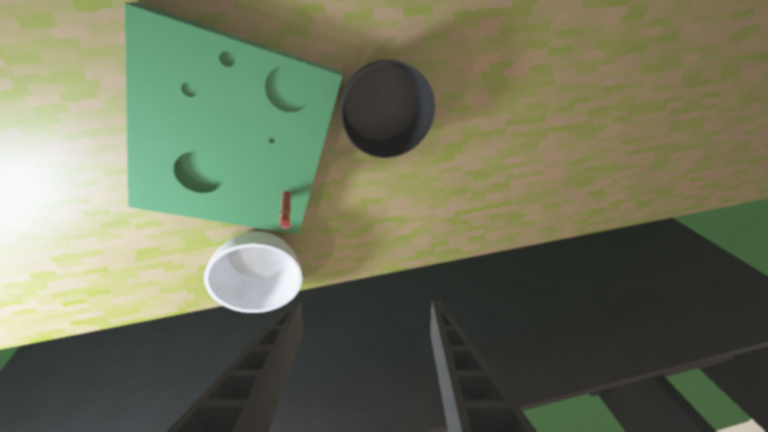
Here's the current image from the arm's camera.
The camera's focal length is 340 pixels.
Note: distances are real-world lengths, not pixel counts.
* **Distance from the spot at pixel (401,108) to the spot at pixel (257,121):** 6.7 inches
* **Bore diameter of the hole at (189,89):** 0.6 inches
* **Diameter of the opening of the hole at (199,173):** 2.1 inches
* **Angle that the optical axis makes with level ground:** 55 degrees
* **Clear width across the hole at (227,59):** 0.6 inches
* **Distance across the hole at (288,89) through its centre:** 1.9 inches
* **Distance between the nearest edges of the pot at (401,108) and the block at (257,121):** 0.2 inches
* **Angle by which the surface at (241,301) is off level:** 81 degrees
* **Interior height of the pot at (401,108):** 1.6 inches
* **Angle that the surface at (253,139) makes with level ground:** 0 degrees
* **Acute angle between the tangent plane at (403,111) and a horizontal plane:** 0 degrees
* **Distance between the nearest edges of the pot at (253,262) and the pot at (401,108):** 6.6 inches
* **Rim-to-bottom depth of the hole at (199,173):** 0.5 inches
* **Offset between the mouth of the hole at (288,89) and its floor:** 0.2 inches
